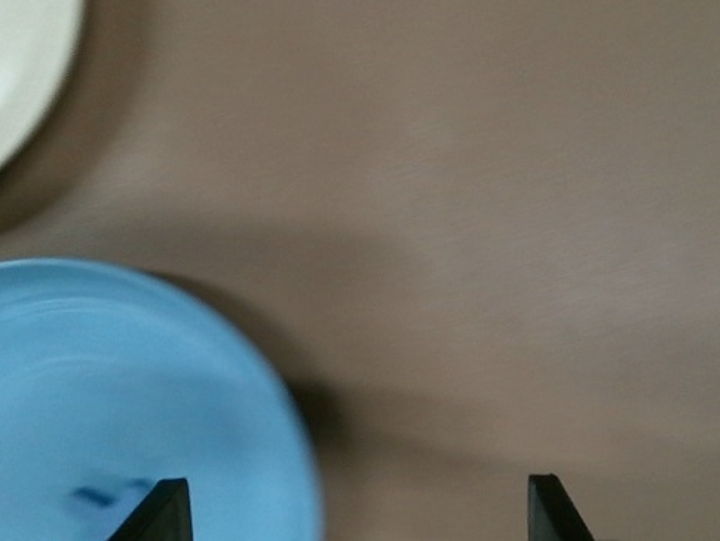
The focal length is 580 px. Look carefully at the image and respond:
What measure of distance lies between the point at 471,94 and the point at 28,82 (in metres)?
0.177

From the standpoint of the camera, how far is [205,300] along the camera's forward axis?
24.0 centimetres

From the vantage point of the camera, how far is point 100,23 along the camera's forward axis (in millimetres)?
240

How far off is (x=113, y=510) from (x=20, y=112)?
0.164 meters

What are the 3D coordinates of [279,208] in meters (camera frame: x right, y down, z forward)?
(-0.033, -0.025, 0.239)

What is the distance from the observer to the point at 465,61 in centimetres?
23.4

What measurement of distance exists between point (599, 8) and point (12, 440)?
300 mm

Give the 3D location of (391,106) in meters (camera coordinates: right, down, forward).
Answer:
(0.013, -0.067, 0.236)

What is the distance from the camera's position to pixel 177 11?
238mm

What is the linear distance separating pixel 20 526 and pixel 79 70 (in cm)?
18.8

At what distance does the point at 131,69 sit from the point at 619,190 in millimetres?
207

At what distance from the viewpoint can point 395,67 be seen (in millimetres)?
235

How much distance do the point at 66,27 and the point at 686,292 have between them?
272mm

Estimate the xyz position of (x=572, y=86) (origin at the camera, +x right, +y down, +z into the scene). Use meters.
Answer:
(0.088, -0.076, 0.233)

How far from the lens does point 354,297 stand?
9.38 inches

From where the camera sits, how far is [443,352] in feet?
0.780

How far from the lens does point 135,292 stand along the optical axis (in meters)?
0.226

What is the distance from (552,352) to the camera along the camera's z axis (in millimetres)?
236
